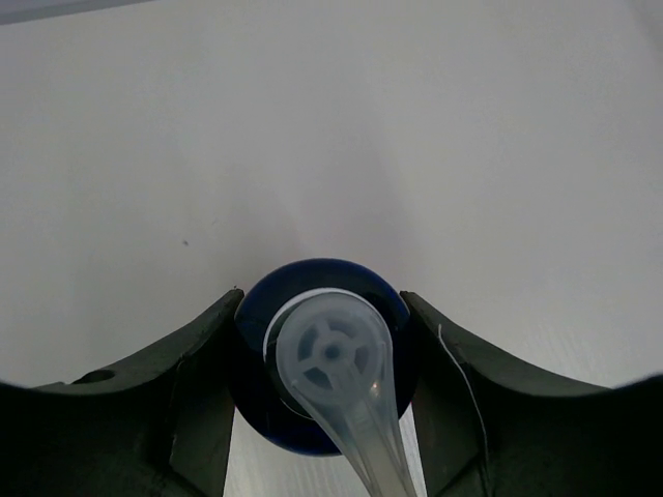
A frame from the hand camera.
- Estimate the camera's range to the spot at (x=493, y=339). [mm] Roughly is fine. Leave out the unit.
= 252
- Estimate the camera's range to the spot at (x=561, y=370). [mm] Roughly is fine. Leave out the unit.
= 252
- Estimate the camera's range to the spot at (x=559, y=162). [mm] Roughly is fine. Leave out the unit.
= 289
- Estimate the camera's range to the spot at (x=173, y=449). [mm] Roughly is fine. Leave out the unit.
= 78
- Estimate the camera's range to the spot at (x=398, y=273). [mm] Roughly is fine. Leave out the unit.
= 257
- Estimate the camera's range to the spot at (x=145, y=292). [mm] Roughly is fine. Leave out the unit.
= 240
- How far back from the lens is the spot at (x=630, y=62)? [mm] Roughly is fine. Leave out the unit.
= 317
